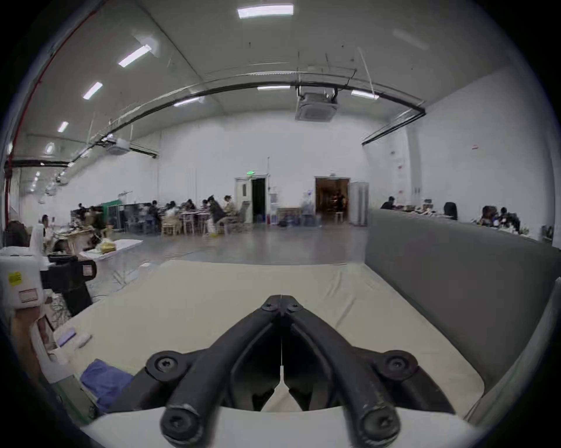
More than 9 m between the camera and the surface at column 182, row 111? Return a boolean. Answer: False
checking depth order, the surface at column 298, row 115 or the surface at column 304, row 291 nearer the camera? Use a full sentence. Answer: When the surface at column 298, row 115 and the surface at column 304, row 291 are compared by distance to the camera, the closer is the surface at column 304, row 291.
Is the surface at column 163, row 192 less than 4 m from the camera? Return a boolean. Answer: False
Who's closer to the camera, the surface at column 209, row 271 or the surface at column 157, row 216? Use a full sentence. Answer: In the depth comparison of the surface at column 209, row 271 and the surface at column 157, row 216, the closer one is the surface at column 209, row 271.
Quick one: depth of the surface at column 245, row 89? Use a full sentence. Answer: The camera depth at the surface at column 245, row 89 is 4.90 m.
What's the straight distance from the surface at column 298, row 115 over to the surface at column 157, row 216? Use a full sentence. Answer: distance from the surface at column 298, row 115 to the surface at column 157, row 216 is roughly 5.61 m
